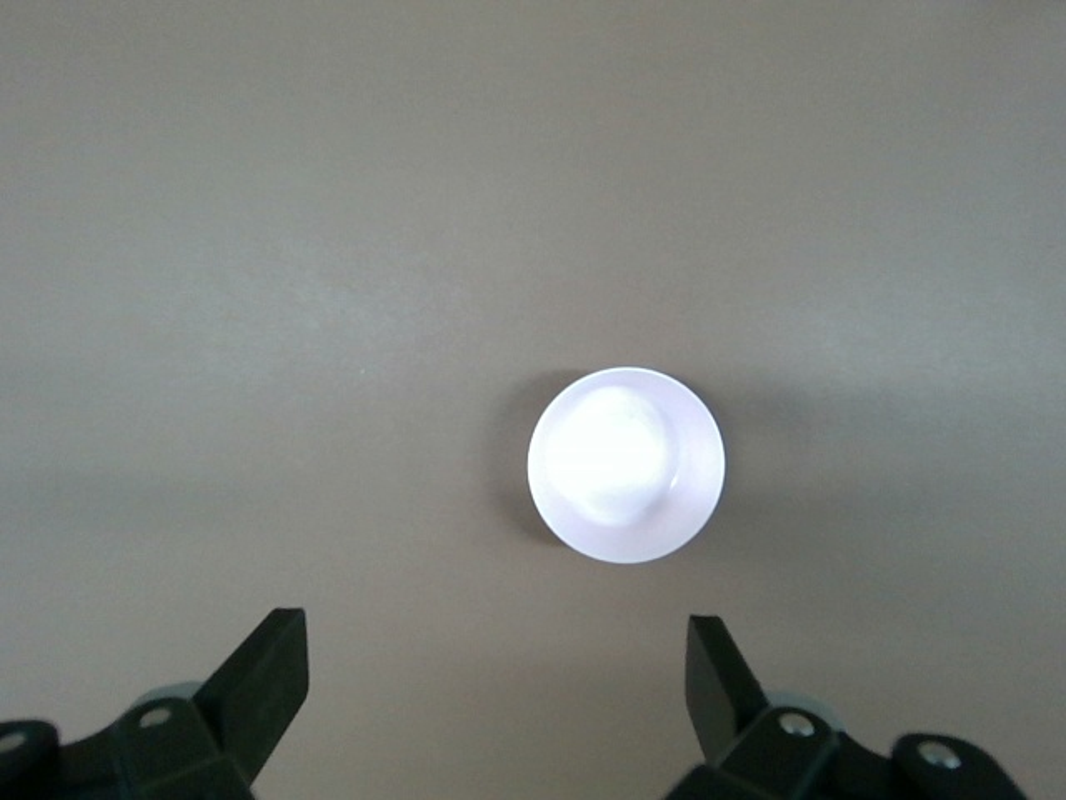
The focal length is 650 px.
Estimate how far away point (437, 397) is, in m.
0.431
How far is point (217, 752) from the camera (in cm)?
9.8
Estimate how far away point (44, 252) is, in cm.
41.8
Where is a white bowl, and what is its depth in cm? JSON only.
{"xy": [627, 454], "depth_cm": 43.4}
